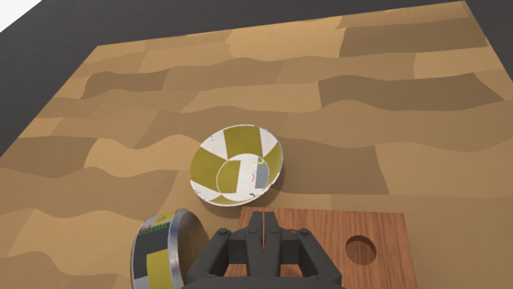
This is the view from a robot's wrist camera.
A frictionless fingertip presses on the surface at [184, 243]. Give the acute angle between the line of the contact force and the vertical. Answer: 90°
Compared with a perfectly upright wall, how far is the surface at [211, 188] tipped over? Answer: 34°
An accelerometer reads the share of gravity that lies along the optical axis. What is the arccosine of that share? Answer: 40°
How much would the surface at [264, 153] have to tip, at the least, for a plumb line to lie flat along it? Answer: 35°
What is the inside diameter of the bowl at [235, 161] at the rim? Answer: 0.098 metres
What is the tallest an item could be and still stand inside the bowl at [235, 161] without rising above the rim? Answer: 0.030 metres
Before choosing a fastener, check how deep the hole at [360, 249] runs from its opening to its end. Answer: 0.013 metres
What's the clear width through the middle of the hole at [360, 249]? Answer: 0.022 metres
